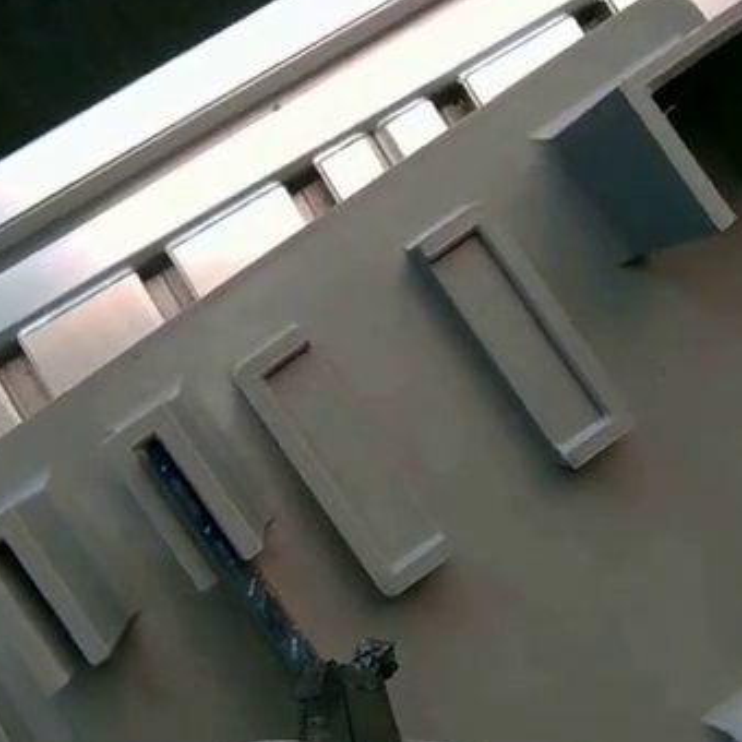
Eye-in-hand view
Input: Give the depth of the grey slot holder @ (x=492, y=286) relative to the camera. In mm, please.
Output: That's 184 mm.
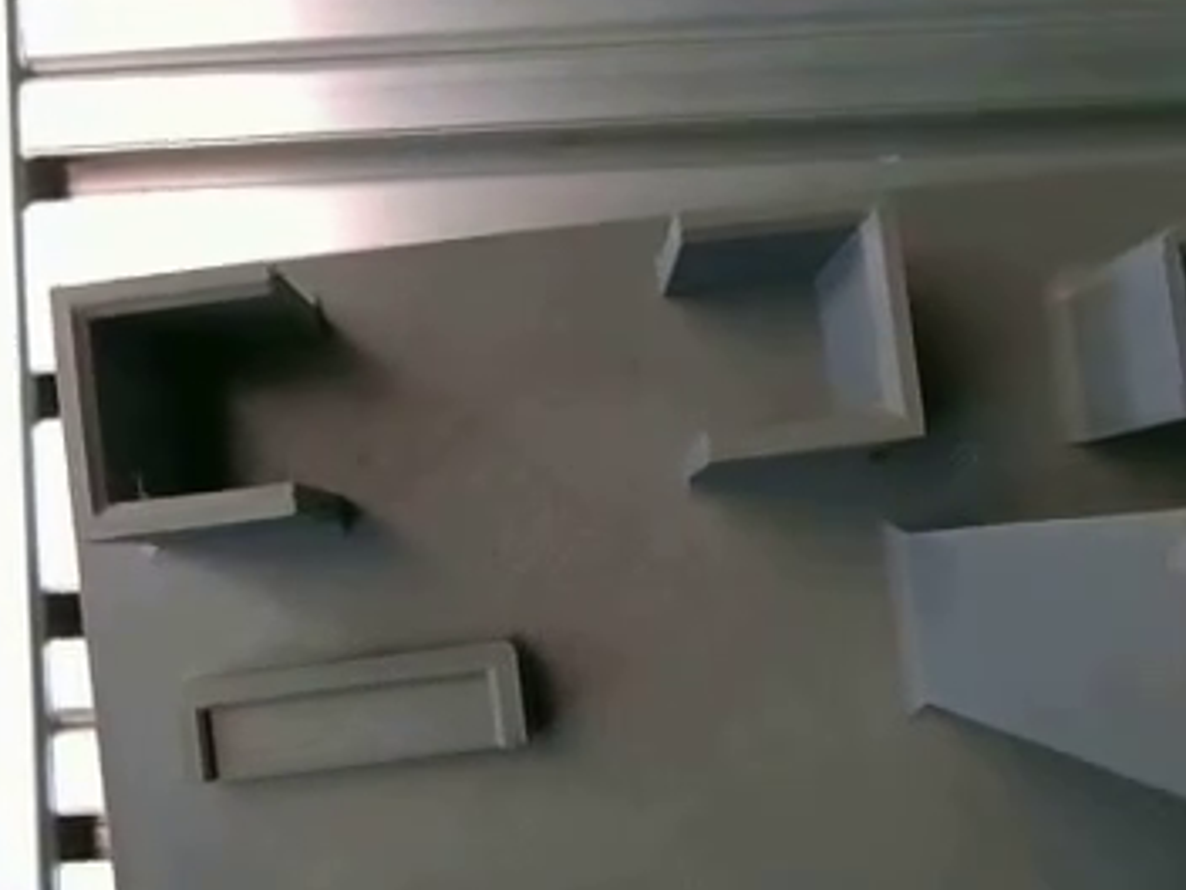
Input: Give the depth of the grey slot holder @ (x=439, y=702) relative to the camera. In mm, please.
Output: That's 223 mm.
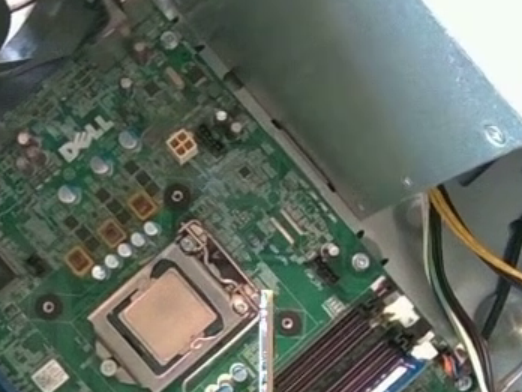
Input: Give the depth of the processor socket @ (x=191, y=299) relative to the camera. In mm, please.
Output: That's 261 mm.
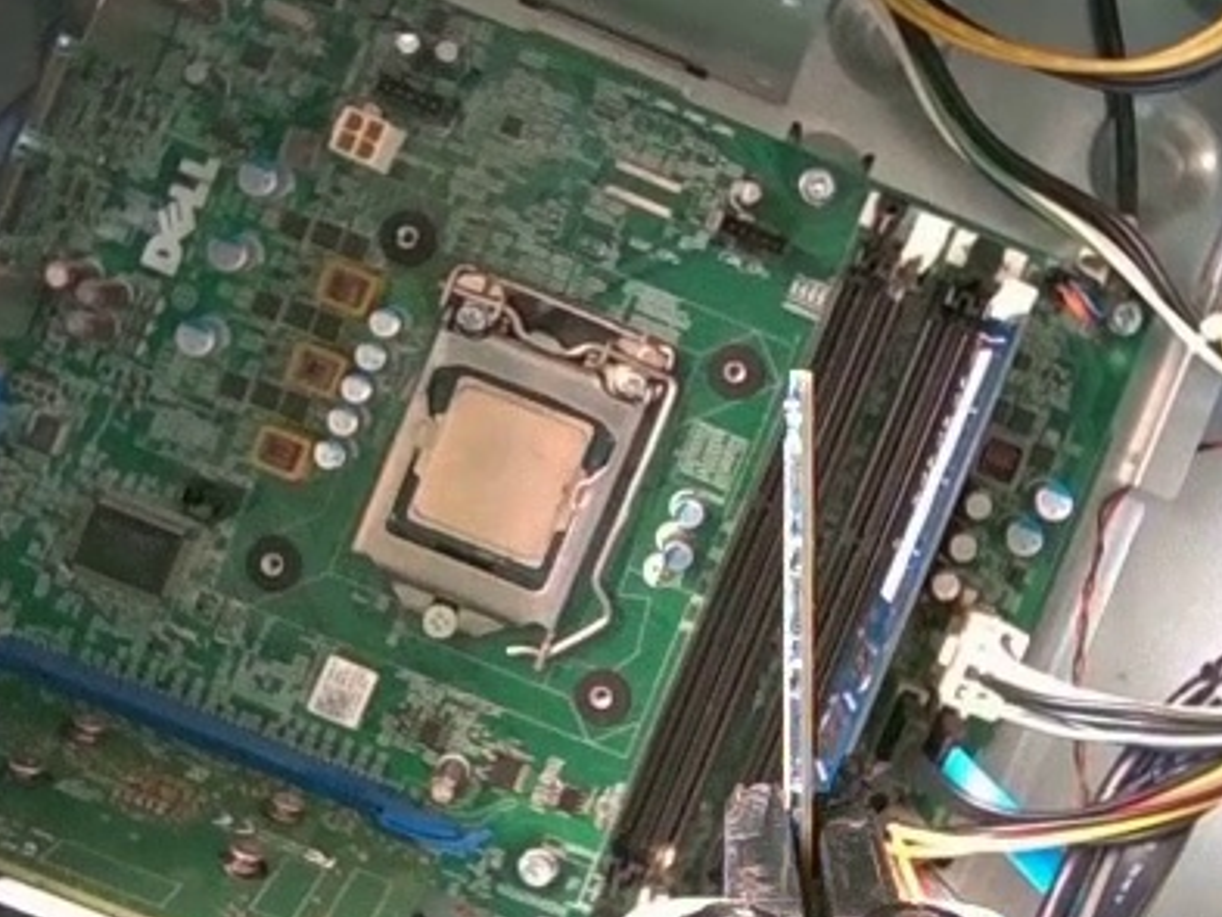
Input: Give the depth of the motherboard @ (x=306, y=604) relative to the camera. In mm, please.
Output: That's 261 mm.
